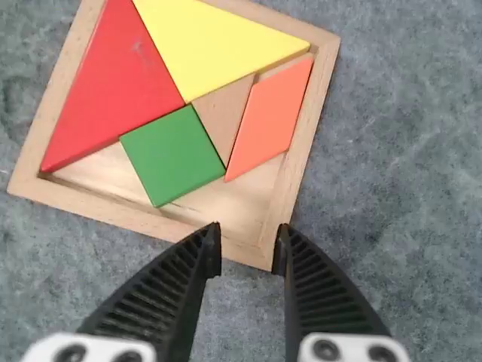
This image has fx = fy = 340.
Input: What gripper opening do I need for the green square?
Output: about 37 mm
